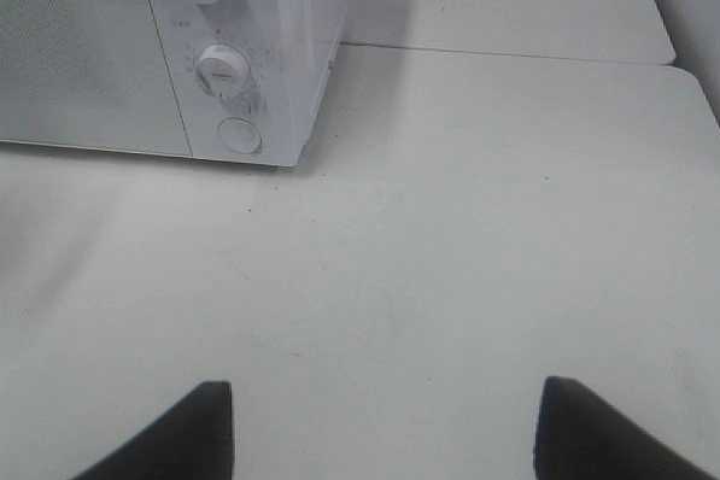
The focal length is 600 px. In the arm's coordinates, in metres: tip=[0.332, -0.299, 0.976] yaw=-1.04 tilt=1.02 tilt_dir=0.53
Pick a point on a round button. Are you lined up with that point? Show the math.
Round button: pixel (239, 135)
Where the gripper would land, going straight down: below the picture
Gap right in the picture: about -0.112 m
Gap up in the picture: about 0.349 m
Picture right, in the arm's axes = (cos(yaw), sin(yaw)) = (cos(-1.04), sin(-1.04)) = (0.506, -0.862)
Picture up, in the arm's axes = (-sin(yaw), cos(yaw)) = (0.862, 0.506)
Move = gap right * picture right + gap up * picture up = -0.112 * (0.506, -0.862) + 0.349 * (0.862, 0.506) = (0.244, 0.273) m
New position = tip + move = (0.332, -0.299) + (0.244, 0.273) = (0.576, -0.026) m
Distance to move = sqrt(0.244^2 + 0.273^2) = 0.366 m
Lined up (within 0.02 m)? 0.366 >= 0.02, so no
